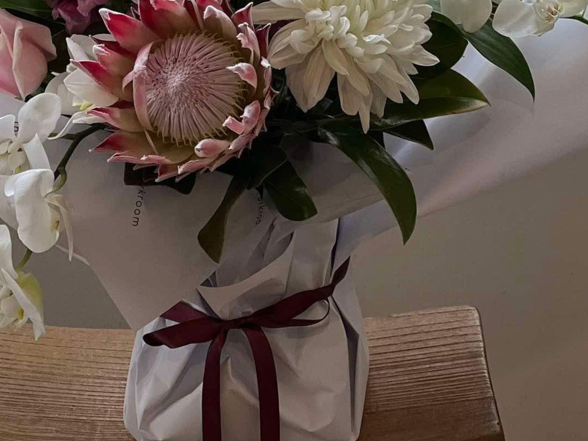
(1) Could you estimate how far the white chrysanthemum is from the camera? [cm] Answer in JSON.
Solution: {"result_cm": 93.7}
